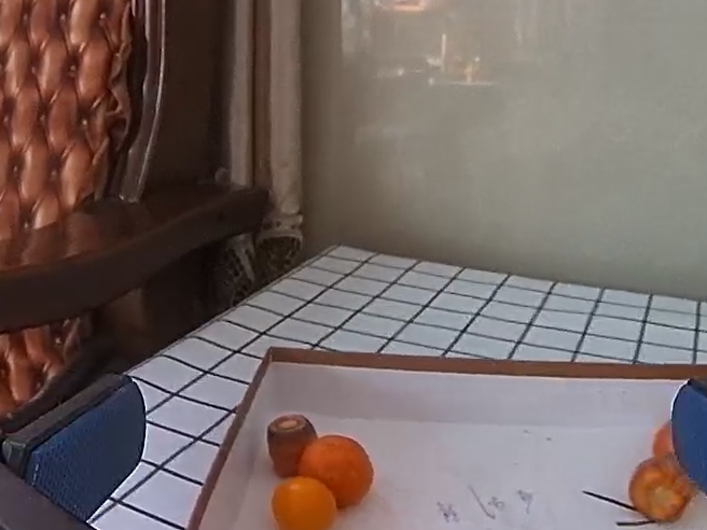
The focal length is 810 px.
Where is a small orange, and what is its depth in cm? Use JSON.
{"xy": [336, 463], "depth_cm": 39.9}
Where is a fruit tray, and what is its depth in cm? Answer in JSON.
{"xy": [504, 463], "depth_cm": 45.3}
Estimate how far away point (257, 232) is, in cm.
87.8
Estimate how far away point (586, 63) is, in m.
0.767
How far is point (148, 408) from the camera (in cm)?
49.7
